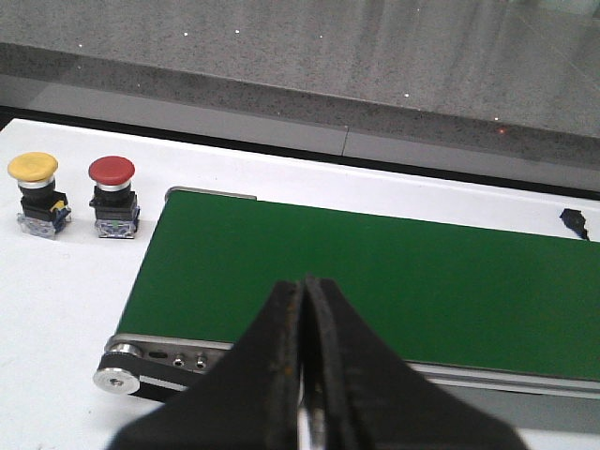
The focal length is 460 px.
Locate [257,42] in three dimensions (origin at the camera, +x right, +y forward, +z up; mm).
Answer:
(-60, 635, 222)

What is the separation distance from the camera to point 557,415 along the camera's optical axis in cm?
37.1

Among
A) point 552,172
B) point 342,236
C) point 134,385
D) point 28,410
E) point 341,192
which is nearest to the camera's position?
point 134,385

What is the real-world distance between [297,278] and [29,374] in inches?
8.09

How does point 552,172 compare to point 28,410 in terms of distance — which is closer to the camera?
point 28,410

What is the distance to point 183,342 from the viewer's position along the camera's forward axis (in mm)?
295

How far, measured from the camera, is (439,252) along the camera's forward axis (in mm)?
398

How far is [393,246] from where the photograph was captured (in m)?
0.396

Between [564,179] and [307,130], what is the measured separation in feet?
1.142

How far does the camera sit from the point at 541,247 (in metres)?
0.422

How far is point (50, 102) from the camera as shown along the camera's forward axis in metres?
0.572

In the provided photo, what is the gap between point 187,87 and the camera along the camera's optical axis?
547mm

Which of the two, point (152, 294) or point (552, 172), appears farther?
point (552, 172)

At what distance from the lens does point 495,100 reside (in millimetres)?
600

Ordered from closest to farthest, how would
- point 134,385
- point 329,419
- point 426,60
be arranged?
point 329,419 < point 134,385 < point 426,60

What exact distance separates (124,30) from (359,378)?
0.627 metres

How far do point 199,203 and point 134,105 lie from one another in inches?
9.29

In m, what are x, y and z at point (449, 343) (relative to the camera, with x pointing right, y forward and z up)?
(0.105, 0.327, -0.099)

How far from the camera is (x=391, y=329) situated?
33.0 cm

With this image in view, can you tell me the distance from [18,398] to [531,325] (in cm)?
37.3

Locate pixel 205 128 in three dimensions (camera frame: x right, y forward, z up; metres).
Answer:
(-0.121, 0.586, 0.096)

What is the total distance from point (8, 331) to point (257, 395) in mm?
373

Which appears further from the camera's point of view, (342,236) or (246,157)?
(246,157)
